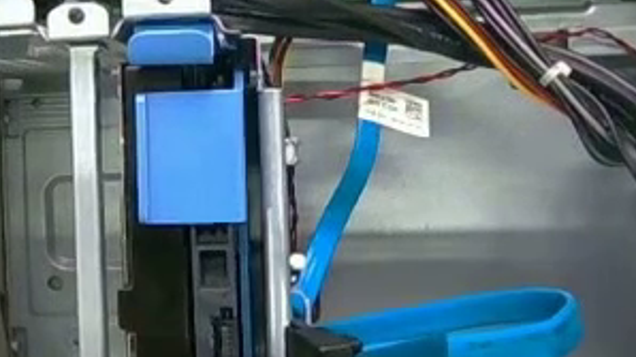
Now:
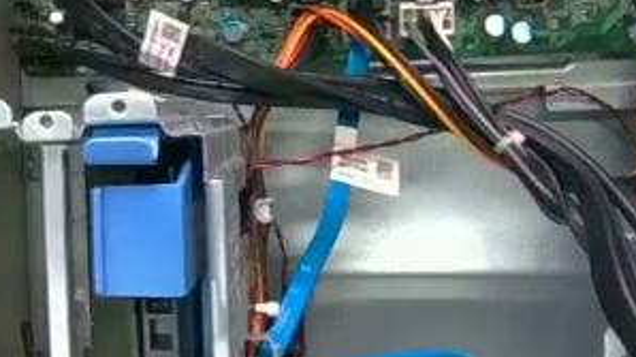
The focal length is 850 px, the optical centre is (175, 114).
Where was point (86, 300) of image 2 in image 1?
[122, 232]
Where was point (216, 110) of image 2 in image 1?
hidden
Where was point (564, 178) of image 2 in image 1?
[616, 112]
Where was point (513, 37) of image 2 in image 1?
out of view
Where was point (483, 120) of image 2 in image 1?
[527, 51]
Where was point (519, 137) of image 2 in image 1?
[566, 69]
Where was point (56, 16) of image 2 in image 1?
out of view
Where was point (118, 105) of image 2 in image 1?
out of view
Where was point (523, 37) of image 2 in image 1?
out of view
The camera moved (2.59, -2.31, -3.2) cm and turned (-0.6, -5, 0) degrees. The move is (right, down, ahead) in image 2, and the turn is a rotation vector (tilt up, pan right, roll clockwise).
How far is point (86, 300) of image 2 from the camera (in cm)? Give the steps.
Match in image 1: (122, 232)
Lens distortion: small
With the camera's turn undone = (122, 232) rotated by (0.6, 5, 0) degrees = (196, 223)
Disparity in x = 196 − 86 = 110 px
Pixels from centre = 196 − 175 = 21 px
Depth = (focal length × move right − pixels from centre × move ahead) ÷ disparity = (850 × 2.59 − 21 × (-3.2)) ÷ 110 = (2201.5 − (-67.2)) ÷ 110 = 2268.7 ÷ 110 = 20.6 cm
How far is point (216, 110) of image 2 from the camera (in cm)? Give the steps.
Match in image 1: hidden, so can't triangulate
Depth by eye ≈ 29.3 cm
